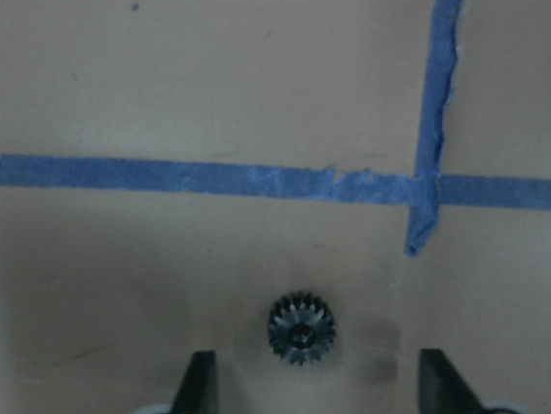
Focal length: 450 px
> Depth of the spot at (223, 367) from the viewer? Measure in cm. A rough figure will do. Format: JSON
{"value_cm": 16}
> Distance of the spot at (357, 365) from the lens? Measure in cm. A rough figure will do. Format: JSON
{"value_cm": 16}
> What is the distance between the camera and the spot at (243, 256)? Measure in cm. A rough figure will do. Format: JSON
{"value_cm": 15}
> the spot at (339, 45) vs the spot at (117, 409), which is further away
Format: JSON
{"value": "spot at (117, 409)"}
> Give me the range from the camera to the spot at (8, 348). Measure in cm. A rough figure will do. Format: JSON
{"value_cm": 16}
> What's the distance to the spot at (73, 121) from the camera position? Measure in cm. A rough figure will do. Format: JSON
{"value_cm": 14}
